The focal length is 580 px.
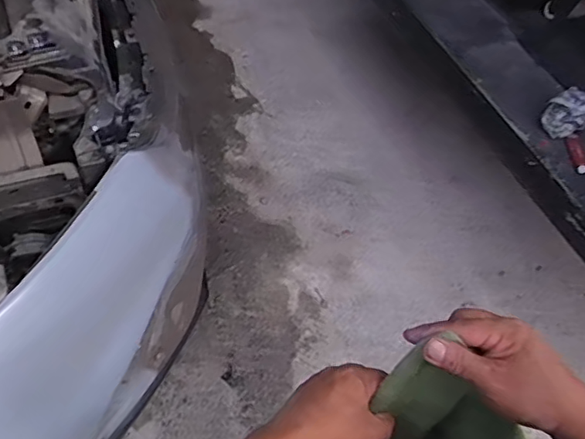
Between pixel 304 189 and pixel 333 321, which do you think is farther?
pixel 304 189

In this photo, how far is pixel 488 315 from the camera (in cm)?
51.6

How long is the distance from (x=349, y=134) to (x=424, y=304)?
59.9 cm

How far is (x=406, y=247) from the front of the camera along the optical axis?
1692mm

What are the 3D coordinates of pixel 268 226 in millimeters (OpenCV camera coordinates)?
(-69, 19, 1658)

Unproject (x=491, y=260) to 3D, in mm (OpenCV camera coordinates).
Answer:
(569, 116, 1698)

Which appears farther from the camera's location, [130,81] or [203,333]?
[203,333]

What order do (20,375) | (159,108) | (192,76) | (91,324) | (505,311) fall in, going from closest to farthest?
(20,375)
(91,324)
(159,108)
(505,311)
(192,76)

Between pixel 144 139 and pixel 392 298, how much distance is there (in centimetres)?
92.8

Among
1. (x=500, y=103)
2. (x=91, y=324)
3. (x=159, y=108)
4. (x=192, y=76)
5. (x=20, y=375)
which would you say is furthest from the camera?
(x=192, y=76)

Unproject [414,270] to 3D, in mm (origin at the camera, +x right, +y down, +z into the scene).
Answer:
(343, 145, 1659)

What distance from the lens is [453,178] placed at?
5.956 feet

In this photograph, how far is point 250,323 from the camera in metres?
1.51

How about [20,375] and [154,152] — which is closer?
[20,375]

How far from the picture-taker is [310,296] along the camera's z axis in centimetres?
157.4

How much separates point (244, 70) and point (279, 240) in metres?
0.64

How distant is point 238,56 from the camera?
1.95 meters

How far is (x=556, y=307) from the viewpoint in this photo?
1.68 meters

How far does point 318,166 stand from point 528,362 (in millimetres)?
1362

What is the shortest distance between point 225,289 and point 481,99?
2.668 feet

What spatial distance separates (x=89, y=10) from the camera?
3.002 ft

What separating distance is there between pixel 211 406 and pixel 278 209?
591 millimetres

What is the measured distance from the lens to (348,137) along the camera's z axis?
6.134 feet
